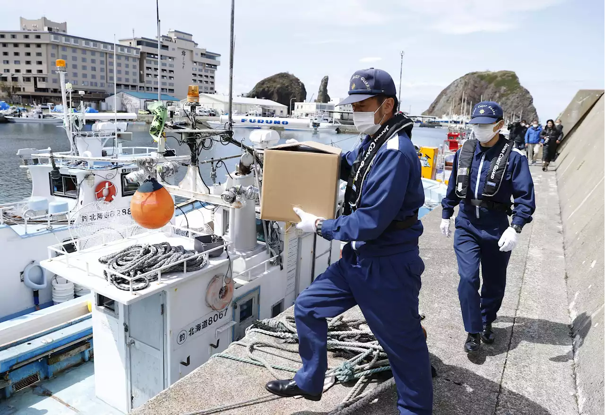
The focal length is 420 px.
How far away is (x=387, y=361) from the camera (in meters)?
3.17

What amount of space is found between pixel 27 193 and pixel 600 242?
81.4 ft

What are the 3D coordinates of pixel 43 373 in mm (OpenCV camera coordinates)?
(-4610, 2954, 7543)

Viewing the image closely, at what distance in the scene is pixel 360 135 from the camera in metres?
2.95

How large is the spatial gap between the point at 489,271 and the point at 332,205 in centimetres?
175

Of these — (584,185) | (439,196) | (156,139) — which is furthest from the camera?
(439,196)

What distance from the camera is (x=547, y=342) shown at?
3.69 m

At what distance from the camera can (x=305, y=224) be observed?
250cm

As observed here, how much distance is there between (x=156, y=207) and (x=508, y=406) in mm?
3524

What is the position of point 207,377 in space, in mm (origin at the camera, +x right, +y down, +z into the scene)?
(-713, 1278, 3189)

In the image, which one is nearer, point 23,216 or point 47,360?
point 47,360

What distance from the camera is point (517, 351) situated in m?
3.53

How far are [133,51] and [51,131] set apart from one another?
96.8ft

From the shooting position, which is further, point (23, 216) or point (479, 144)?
point (23, 216)

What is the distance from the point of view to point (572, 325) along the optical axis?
12.9ft

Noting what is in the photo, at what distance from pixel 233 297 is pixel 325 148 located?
4.19m

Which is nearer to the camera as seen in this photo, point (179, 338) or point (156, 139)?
point (179, 338)

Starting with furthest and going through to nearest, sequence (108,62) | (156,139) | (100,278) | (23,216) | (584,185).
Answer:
(108,62) > (23,216) > (584,185) > (156,139) > (100,278)

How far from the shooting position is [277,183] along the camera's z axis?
2.64 meters

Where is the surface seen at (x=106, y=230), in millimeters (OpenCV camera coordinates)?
(-3044, 355, 6574)

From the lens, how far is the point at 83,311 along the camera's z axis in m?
8.75

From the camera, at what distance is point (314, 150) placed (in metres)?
2.64

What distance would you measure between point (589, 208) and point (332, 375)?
516cm
